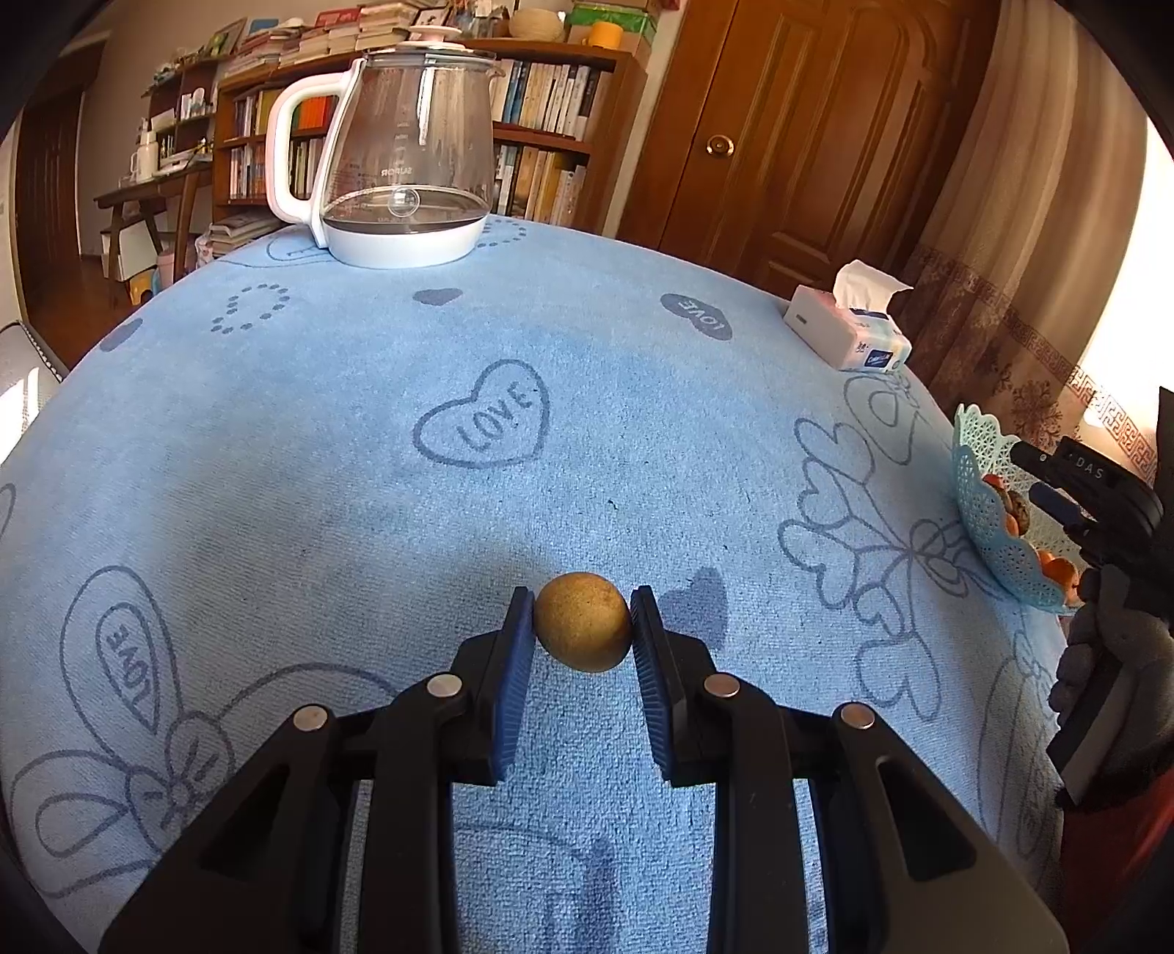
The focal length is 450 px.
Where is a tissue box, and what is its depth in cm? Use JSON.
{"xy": [850, 339], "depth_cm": 34.8}
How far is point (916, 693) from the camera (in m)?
0.15
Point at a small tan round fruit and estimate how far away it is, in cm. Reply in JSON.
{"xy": [580, 614], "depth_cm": 10.6}
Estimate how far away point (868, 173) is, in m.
0.82
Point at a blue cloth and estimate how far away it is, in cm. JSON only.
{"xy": [299, 478], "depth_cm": 15.5}
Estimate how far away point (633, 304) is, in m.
0.33
